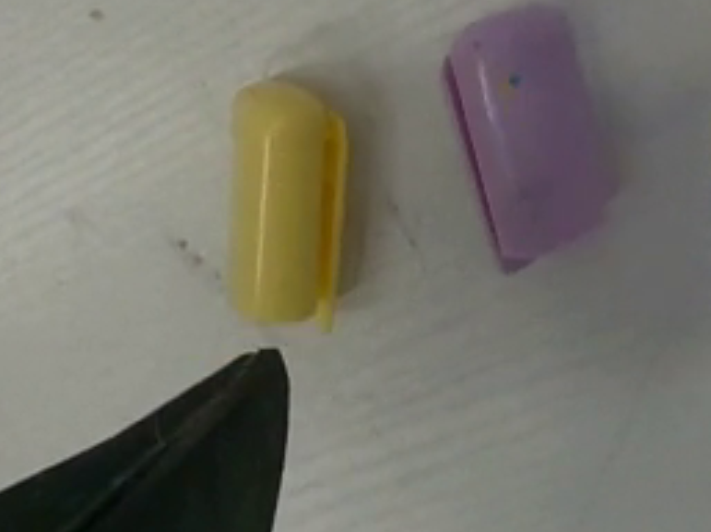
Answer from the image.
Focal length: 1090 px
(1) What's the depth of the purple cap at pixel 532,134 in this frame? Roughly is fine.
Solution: 18 centimeters.
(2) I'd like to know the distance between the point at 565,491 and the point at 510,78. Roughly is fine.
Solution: 9 centimeters.
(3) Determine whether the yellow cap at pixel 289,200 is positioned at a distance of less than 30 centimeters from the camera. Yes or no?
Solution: Yes.
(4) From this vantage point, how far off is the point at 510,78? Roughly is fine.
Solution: 18 centimeters.
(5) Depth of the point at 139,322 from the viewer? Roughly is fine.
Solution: 23 centimeters.
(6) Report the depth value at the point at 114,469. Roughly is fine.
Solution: 11 centimeters.
